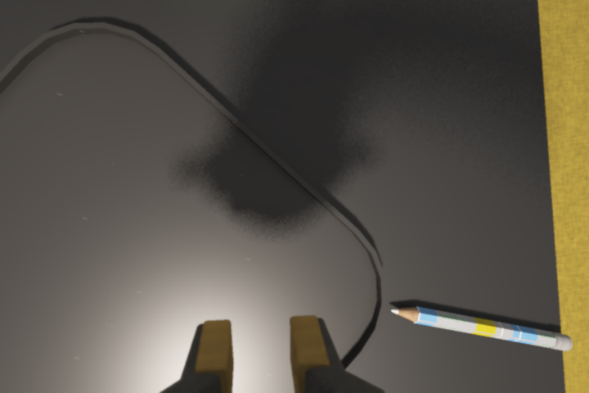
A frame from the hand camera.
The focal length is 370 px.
1. With 5 inches more along my pointing direction, would I still be short of the tray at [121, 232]? Return JSON.
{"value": false}
2. With 2 inches more along my pointing direction, would I still be short of the pencil? Return JSON.
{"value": true}
3. With 1.6 inches more along my pointing direction, would I still be short of the point at [508, 243]? Return JSON.
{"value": true}
4. With 8.2 inches more along my pointing direction, would I still be short of the point at [386, 82]? Return JSON.
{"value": false}
5. With 7 inches more along my pointing direction, would I still be short of the point at [406, 129]? Return JSON.
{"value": false}
6. Sideways adjustment for the pencil in inches? Return JSON. Positive means right.
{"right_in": 5.2}
